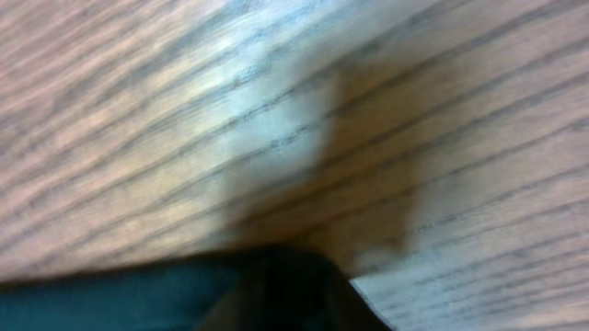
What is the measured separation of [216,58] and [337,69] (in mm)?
34

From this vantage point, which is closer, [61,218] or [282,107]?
[282,107]

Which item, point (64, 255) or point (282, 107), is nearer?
point (282, 107)

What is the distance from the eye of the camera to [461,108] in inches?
3.09

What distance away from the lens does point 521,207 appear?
8.3 cm

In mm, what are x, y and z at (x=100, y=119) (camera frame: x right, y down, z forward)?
(-60, -14, 93)

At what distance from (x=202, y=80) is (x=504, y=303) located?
114mm

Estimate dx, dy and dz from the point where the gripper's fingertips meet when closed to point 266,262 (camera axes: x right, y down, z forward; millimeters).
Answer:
(-7, -5, -6)

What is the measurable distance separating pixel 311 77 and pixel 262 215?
0.146 ft

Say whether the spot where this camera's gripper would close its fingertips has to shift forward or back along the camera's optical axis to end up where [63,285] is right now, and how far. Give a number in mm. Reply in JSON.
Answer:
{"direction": "forward", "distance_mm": 18}

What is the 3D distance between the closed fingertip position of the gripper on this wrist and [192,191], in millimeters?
41

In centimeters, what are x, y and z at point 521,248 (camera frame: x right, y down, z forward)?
(6.7, 2.5, 8.6)

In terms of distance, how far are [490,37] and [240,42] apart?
0.210 feet

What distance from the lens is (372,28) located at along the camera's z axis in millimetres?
76

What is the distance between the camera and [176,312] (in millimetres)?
105

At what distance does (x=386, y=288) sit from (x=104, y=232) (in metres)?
0.10

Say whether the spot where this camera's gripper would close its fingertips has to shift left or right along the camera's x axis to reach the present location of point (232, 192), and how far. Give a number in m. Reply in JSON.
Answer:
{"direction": "left", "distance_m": 0.018}

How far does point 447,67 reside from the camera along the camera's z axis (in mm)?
76

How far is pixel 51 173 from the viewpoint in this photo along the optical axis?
0.330ft

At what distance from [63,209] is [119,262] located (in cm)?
2.7

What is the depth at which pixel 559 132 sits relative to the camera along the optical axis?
0.08 meters

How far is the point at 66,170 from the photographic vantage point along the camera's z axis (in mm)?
100

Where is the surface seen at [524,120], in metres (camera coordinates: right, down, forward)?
(0.061, -0.011, 0.077)

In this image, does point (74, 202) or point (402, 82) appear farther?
point (74, 202)

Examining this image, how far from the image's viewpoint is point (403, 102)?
0.263 feet
